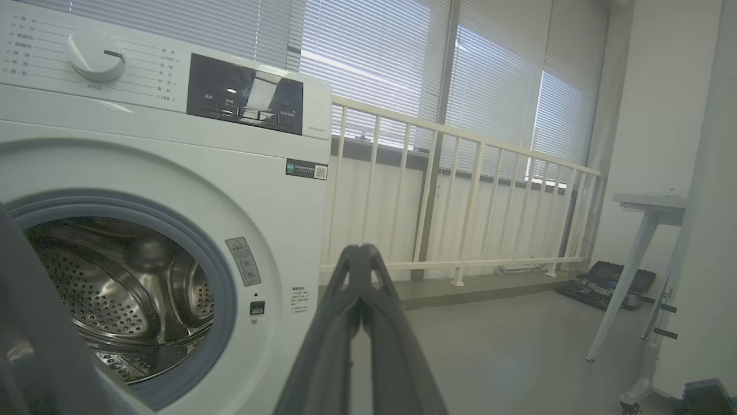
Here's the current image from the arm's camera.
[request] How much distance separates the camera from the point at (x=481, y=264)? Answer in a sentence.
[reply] Seen from the camera, the point at (x=481, y=264) lies at a depth of 1.645 m.
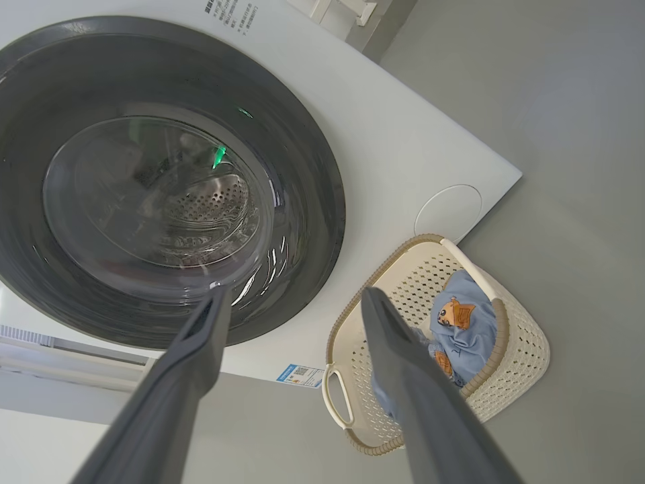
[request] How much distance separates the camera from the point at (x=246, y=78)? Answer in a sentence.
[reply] Seen from the camera, the point at (x=246, y=78) lies at a depth of 0.319 m.
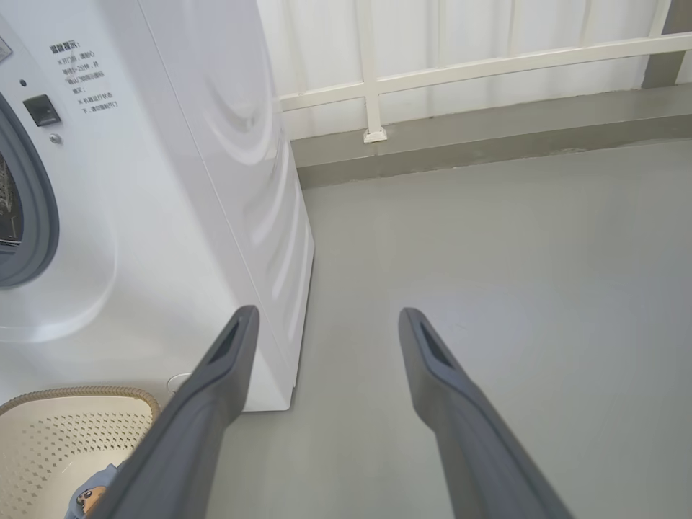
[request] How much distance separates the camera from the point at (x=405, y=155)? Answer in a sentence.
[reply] Seen from the camera, the point at (x=405, y=155) lies at a depth of 1.035 m.
